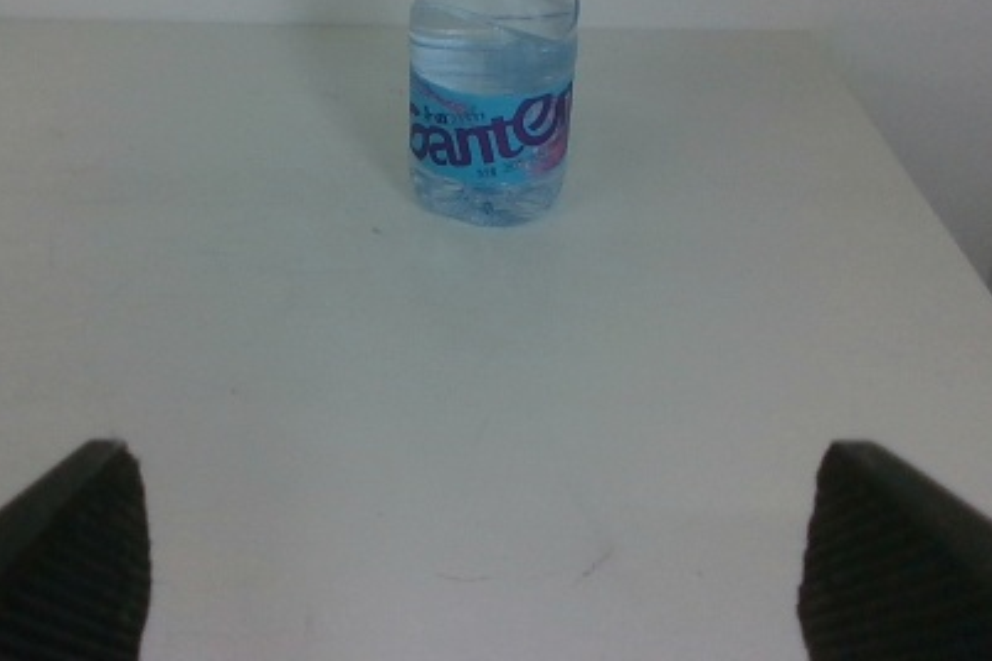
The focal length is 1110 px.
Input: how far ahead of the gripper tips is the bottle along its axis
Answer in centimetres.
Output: 31.1cm
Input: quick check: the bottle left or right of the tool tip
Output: right
